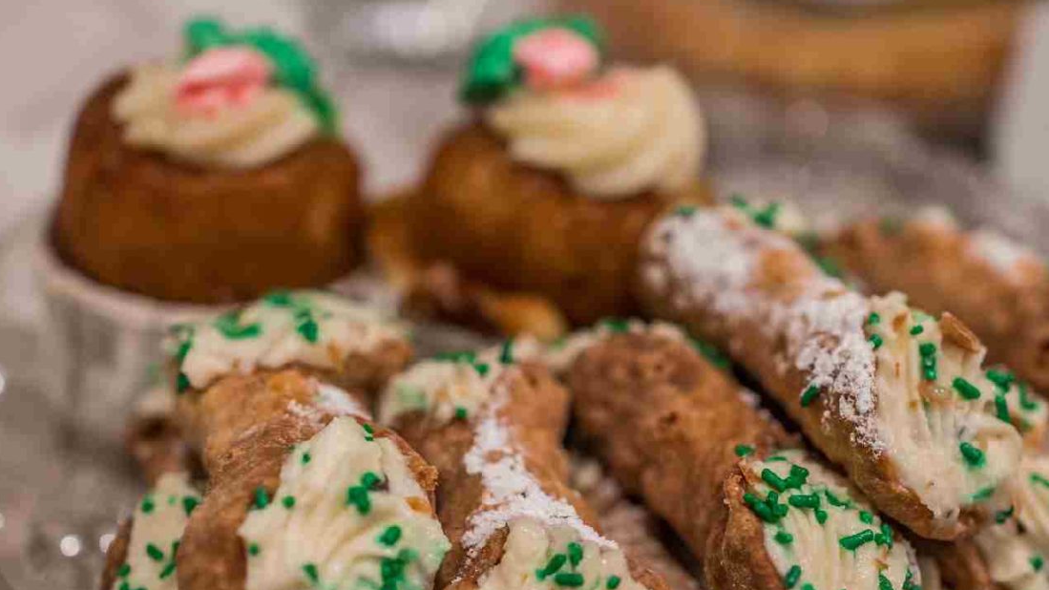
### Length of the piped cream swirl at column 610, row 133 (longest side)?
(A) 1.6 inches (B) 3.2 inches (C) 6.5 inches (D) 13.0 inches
(A) 1.6 inches

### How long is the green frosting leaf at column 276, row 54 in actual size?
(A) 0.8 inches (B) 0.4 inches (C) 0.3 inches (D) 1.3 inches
(D) 1.3 inches

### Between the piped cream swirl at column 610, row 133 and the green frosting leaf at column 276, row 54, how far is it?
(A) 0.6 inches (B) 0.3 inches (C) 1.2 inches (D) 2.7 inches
(D) 2.7 inches

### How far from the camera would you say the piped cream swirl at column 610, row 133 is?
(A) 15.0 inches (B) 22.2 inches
(A) 15.0 inches

